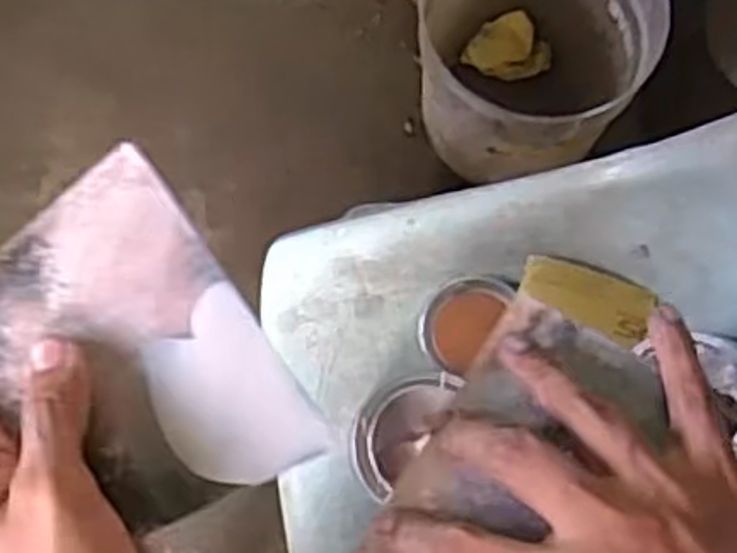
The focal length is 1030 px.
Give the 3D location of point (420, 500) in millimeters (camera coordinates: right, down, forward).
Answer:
(21, 89, 406)

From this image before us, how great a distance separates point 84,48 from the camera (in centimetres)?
156.1

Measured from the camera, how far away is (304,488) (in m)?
0.859

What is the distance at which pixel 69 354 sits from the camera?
0.384 m

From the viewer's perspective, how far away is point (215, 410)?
0.386 m

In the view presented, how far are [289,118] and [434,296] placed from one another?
77.5 centimetres

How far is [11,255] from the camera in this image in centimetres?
40.2

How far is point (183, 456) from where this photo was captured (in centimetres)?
38.0

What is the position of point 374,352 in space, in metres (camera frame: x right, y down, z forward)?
(0.005, 0.065, 0.867)

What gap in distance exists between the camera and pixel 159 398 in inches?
15.29

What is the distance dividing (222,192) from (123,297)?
1.117m

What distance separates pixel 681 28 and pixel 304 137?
0.834 m

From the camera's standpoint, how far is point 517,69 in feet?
5.190

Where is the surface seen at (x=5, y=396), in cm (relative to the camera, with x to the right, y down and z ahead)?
(-13.5, 4.5, 38.6)

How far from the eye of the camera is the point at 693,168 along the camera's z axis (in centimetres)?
74.3
